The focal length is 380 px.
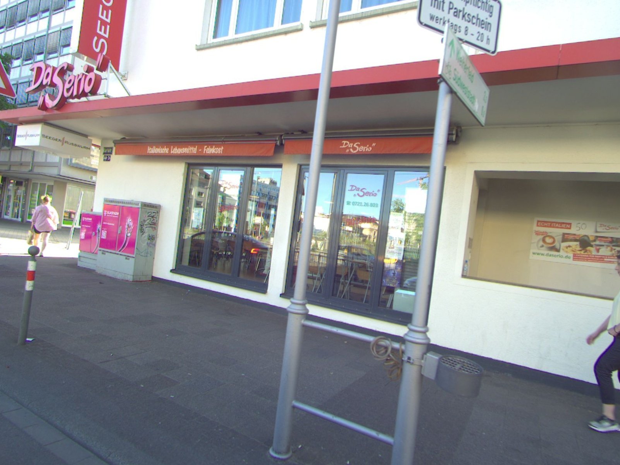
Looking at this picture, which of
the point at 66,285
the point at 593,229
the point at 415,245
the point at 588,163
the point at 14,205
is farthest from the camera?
the point at 14,205

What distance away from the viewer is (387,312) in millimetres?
6066

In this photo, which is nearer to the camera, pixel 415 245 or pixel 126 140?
pixel 415 245

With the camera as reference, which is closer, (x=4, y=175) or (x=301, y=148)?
(x=301, y=148)

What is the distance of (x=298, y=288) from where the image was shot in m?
7.39

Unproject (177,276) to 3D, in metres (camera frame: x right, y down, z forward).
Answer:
(-2.93, 0.95, 8.50)

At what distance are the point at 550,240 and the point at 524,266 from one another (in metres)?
0.60

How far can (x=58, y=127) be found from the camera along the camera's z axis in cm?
969

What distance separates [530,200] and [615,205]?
1239mm

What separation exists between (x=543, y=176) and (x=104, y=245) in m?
8.96

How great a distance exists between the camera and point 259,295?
24.0 feet

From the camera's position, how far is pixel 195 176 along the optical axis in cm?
893

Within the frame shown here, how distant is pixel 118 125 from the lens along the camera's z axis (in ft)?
28.1

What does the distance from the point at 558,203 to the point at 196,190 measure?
7.37 m

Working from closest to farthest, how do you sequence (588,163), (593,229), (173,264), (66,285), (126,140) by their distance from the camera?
1. (588,163)
2. (593,229)
3. (66,285)
4. (173,264)
5. (126,140)

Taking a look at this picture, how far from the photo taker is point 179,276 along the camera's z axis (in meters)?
8.46

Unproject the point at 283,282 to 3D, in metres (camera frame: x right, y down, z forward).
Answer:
(-0.48, 0.89, 7.07)

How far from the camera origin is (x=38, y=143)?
9.25 m

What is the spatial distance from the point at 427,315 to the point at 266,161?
159 inches

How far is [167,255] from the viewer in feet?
28.6

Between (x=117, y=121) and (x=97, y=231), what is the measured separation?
9.09 ft

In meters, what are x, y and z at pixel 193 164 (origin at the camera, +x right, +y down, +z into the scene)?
(-2.59, -1.46, 8.62)

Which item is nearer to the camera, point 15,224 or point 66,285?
point 66,285
